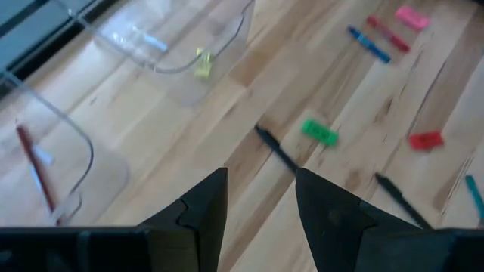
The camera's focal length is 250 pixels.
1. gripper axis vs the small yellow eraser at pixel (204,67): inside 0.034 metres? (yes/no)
No.
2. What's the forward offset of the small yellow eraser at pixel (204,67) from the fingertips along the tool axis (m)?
~0.301 metres.
